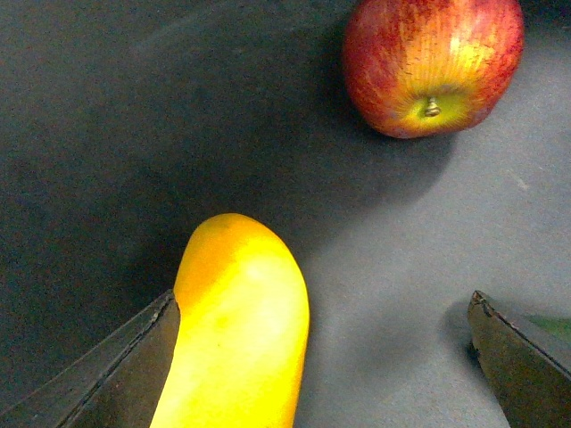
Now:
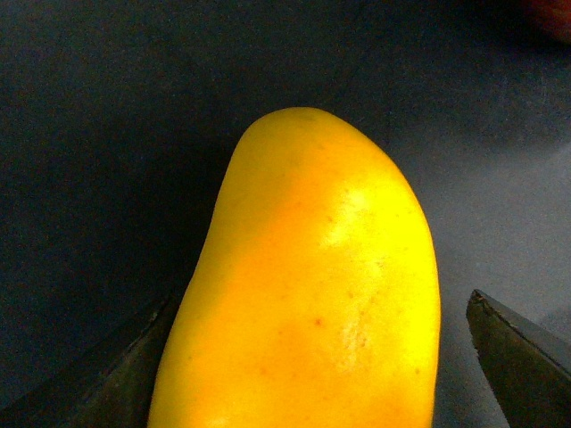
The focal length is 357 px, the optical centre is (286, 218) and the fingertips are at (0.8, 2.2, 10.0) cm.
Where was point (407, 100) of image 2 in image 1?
[304, 184]
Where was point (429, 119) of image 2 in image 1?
[321, 196]
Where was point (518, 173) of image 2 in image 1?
[384, 226]
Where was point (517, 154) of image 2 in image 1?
[383, 213]
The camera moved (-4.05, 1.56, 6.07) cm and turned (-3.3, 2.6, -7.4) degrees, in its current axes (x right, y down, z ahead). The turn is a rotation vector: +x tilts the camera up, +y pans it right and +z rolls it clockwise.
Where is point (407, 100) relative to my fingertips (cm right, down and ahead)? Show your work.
Match in image 1: (304, 184)
Lens distortion: small
Corrected for the turn = (304, 184) rotated by (3.3, -2.6, 7.4) degrees = (293, 165)
Parallax in x = 293 - 407 = -114 px
Pixels from centre = 293 - 286 = 7 px
Depth = (focal length × move right - pixels from centre × move ahead) / parallax = (357 × (-4.05) - 7 × 6.07) / (-114) = (-1445.85 - 42.49) / (-114) = -1488.34 / (-114) = 13.1 cm
Right of the camera = (x - centre x) × depth / focal length = (407 - 286) × 13.1 / 357 = 4.4 cm
Down from the camera = (y - centre y) × depth / focal length = (100 - 218) × 13.1 / 357 = -4.3 cm
From the fingertips = (right, down, depth) - fingertips = (4.4, -4.3, 13.1) - (0.8, 2.2, 10.0) = (3.6, -6.5, 3.1) cm
Would closing now pinch that exact spot? no
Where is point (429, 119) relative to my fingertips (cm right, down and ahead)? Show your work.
Match in image 1: (321, 196)
Lens distortion: small
Corrected for the turn = (321, 196) rotated by (3.3, -2.6, 7.4) degrees = (309, 179)
Parallax in x = 309 - 429 = -120 px
Pixels from centre = 309 - 286 = 23 px
Depth = (focal length × move right - pixels from centre × move ahead) / parallax = (357 × (-4.05) - 23 × 6.07) / (-120) = (-1445.85 - 139.61) / (-120) = -1585.46 / (-120) = 13.2 cm
Right of the camera = (x - centre x) × depth / focal length = (429 - 286) × 13.2 / 357 = 5.3 cm
Down from the camera = (y - centre y) × depth / focal length = (119 - 218) × 13.2 / 357 = -3.7 cm
From the fingertips = (right, down, depth) - fingertips = (5.3, -3.7, 13.2) - (0.8, 2.2, 10.0) = (4.5, -5.9, 3.2) cm
Would closing now pinch that exact spot? no
